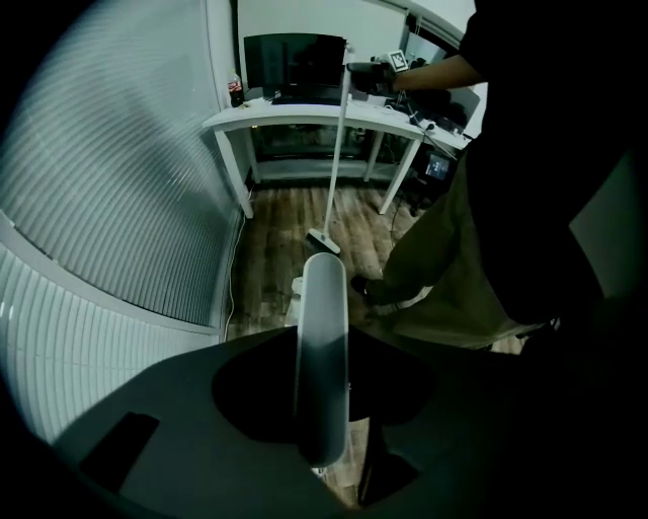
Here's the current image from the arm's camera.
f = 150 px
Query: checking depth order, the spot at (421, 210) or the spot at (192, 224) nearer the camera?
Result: The spot at (192, 224).
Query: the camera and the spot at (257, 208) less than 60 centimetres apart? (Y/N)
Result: N.
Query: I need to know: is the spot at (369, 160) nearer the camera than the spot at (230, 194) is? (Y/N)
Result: N.
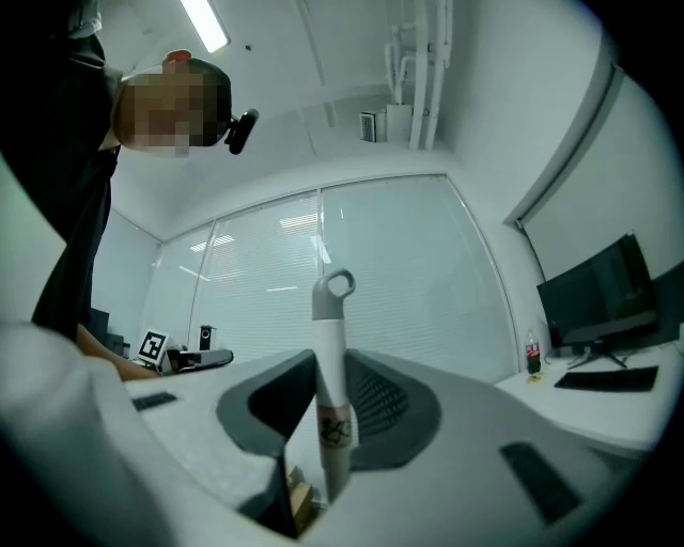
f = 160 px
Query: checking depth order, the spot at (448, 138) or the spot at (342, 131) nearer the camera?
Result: The spot at (448, 138).
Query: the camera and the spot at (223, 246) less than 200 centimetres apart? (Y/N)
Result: Y.
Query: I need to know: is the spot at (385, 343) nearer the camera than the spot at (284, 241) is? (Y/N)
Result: Y.
